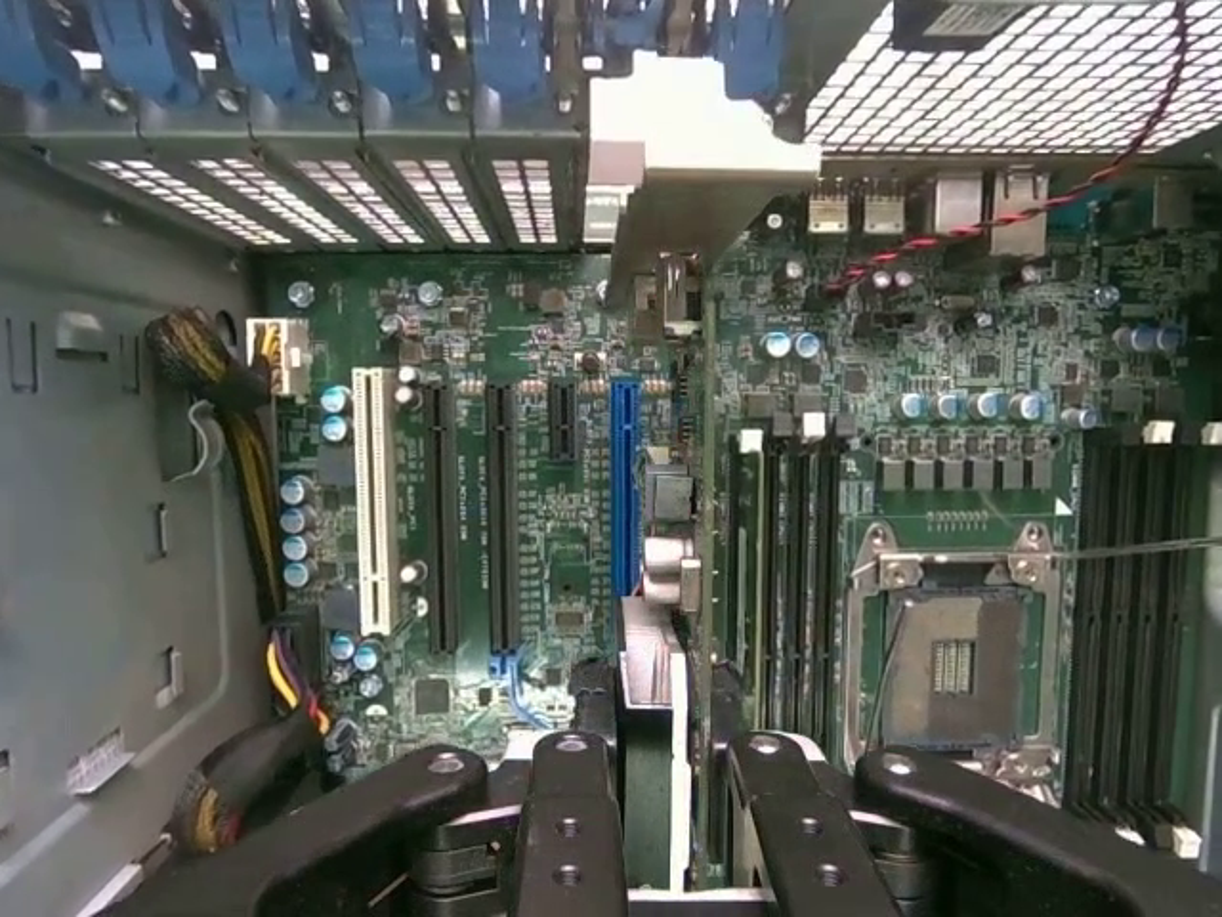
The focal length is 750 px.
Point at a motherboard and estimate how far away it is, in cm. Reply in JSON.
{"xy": [514, 518], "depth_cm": 25.3}
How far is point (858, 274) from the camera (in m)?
0.226
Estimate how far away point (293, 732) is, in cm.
20.3
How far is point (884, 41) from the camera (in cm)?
14.7
